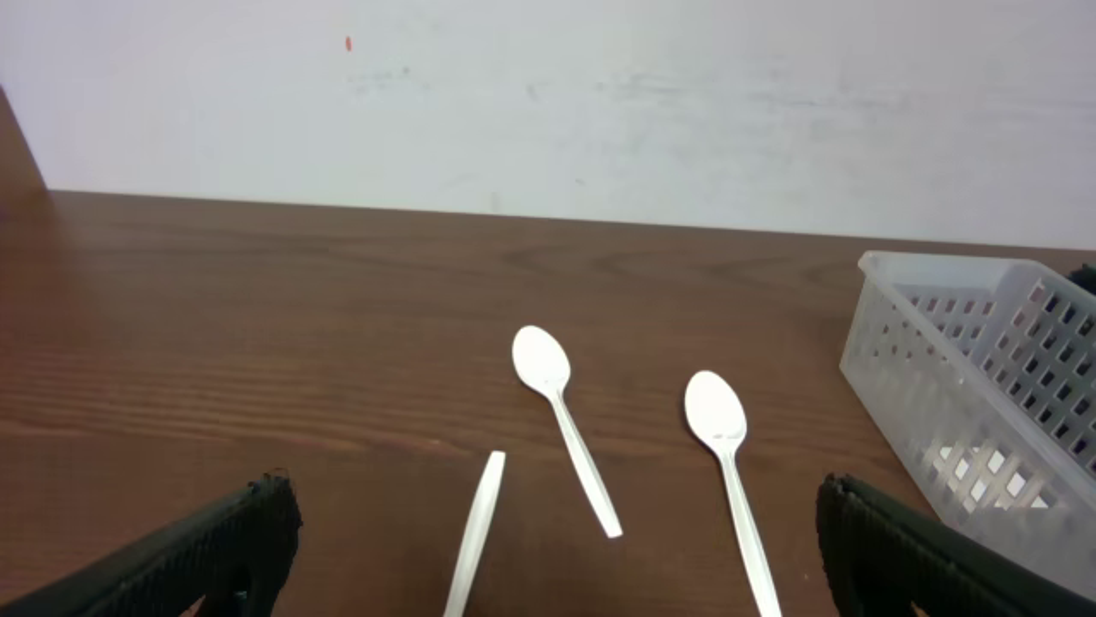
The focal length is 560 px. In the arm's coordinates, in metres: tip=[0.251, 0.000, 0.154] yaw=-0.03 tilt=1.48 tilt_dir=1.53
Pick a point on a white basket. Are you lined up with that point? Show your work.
White basket: pixel (980, 340)
Going straight down, the gripper lands: below the picture
Error right in the picture ≈ 0.319 m
Error up in the picture ≈ 0.265 m
Picture right, in the arm's axes = (cos(yaw), sin(yaw)) = (cos(-0.03), sin(-0.03)) = (1.000, -0.030)
Picture up, in the arm's axes = (-sin(yaw), cos(yaw)) = (0.030, 1.000)
Move = error right · picture right + error up · picture up = 0.319 · (1.000, -0.030) + 0.265 · (0.030, 1.000) = (0.327, 0.255) m
Target = tip + move = (0.251, 0.000) + (0.327, 0.255) = (0.578, 0.255) m
Length of the move = √(0.327² + 0.255²) = 0.415 m
Lined up (within 0.02 m)? 0.415 ≥ 0.02, so no
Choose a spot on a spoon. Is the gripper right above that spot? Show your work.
Spoon: pixel (713, 408)
Going straight down, the gripper lands: below the picture
Error right in the picture ≈ 0.115 m
Error up in the picture ≈ 0.207 m
Picture right, in the arm's axes = (cos(yaw), sin(yaw)) = (cos(-0.03), sin(-0.03)) = (1.000, -0.030)
Picture up, in the arm's axes = (-sin(yaw), cos(yaw)) = (0.030, 1.000)
Move = error right · picture right + error up · picture up = 0.115 · (1.000, -0.030) + 0.207 · (0.030, 1.000) = (0.121, 0.204) m
Target = tip + move = (0.251, 0.000) + (0.121, 0.204) = (0.372, 0.204) m
Length of the move = √(0.121² + 0.204²) = 0.237 m
Lined up (within 0.02 m)? 0.237 ≥ 0.02, so no
